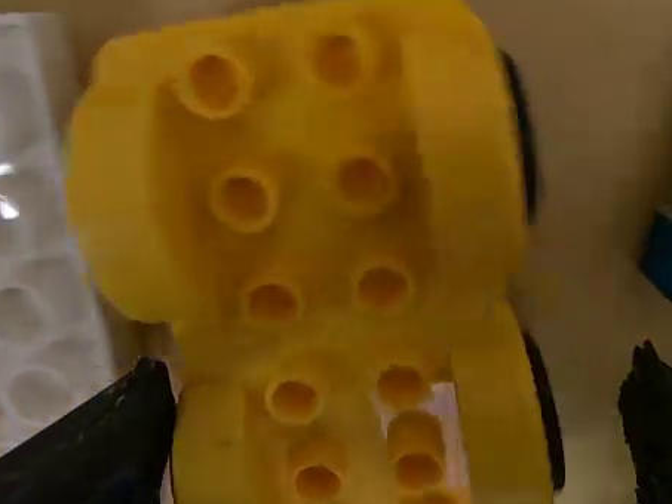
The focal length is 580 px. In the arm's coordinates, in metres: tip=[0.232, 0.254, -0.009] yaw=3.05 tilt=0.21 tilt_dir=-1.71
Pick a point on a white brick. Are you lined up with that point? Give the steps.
White brick: pixel (14, 237)
Where the gripper would land: (391, 393)
Offset right in the picture: about -0.060 m
Offset up in the picture: about 0.027 m
Picture right, in the arm's axes = (cos(yaw), sin(yaw)) = (cos(3.05), sin(3.05)) = (-0.996, 0.091)
Picture up, in the arm's axes = (-sin(yaw), cos(yaw)) = (-0.091, -0.996)
Move = offset right * picture right + offset up * picture up = -0.060 * (-0.996, 0.091) + 0.027 * (-0.091, -0.996) = (0.057, -0.032) m
New position = tip + move = (0.232, 0.254) + (0.057, -0.032) = (0.289, 0.222) m
Distance to move = sqrt(0.057^2 + (-0.032)^2) = 0.065 m
Lined up (within 0.02 m)? 0.065 >= 0.02, so no
